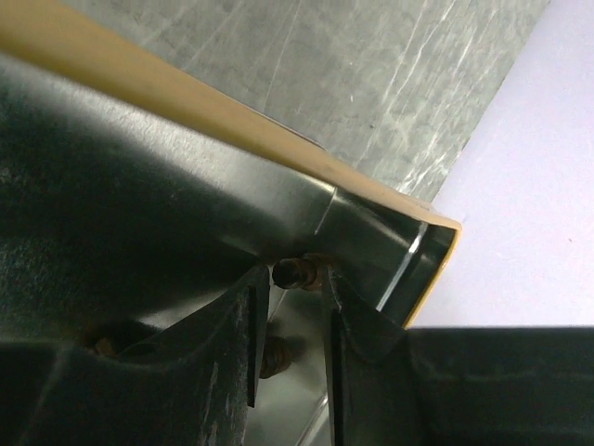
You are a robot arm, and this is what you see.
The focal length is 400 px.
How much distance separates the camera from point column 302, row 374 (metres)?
0.167

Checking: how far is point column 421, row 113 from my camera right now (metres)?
0.213

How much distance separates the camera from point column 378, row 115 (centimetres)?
17.6

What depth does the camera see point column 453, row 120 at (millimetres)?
262

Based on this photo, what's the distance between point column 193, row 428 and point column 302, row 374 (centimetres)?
10.9

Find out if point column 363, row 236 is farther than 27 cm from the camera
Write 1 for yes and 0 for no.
0

